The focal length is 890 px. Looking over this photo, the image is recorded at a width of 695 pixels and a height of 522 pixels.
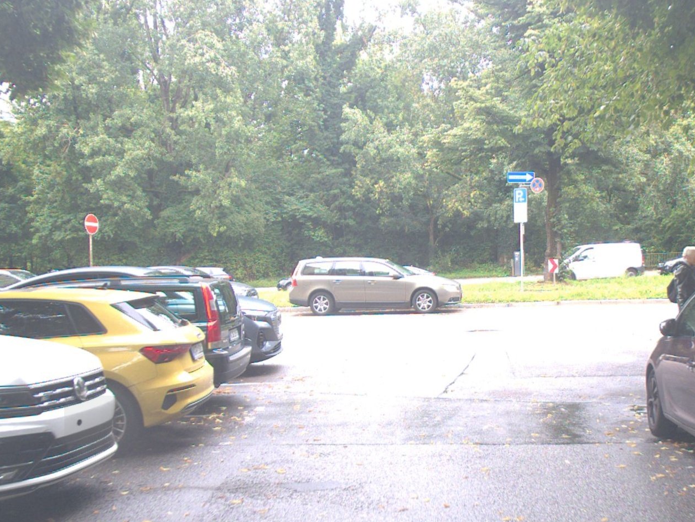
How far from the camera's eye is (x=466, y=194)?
58.9 m

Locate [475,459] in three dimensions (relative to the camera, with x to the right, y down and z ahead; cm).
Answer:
(106, 156, 731)

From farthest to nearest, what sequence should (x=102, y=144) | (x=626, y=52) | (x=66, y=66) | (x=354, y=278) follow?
(x=102, y=144) > (x=354, y=278) > (x=66, y=66) > (x=626, y=52)

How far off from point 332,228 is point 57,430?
60.3 meters

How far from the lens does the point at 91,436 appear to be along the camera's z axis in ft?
19.6

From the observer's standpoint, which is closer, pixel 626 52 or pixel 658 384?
pixel 658 384

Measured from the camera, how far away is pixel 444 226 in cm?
6461

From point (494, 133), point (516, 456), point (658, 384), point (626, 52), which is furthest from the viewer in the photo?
point (494, 133)

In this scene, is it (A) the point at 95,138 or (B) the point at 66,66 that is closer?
(B) the point at 66,66

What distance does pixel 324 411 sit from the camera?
9.91 m

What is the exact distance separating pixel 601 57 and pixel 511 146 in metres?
23.0

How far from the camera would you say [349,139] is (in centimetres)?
5712

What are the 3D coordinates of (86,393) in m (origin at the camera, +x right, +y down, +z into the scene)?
(-1.74, 0.85, 6.12)

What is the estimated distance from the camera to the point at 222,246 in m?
60.8

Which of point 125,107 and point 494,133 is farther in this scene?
point 125,107

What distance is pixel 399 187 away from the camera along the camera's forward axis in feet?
182

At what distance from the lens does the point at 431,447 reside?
7.93 meters

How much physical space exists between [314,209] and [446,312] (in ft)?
128

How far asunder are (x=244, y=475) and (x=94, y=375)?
4.70 feet

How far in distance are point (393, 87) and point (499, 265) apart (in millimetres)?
14005

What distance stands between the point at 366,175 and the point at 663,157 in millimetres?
20224

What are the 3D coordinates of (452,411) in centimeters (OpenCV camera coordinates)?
(116, 158, 975)

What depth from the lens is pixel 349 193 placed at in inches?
2432
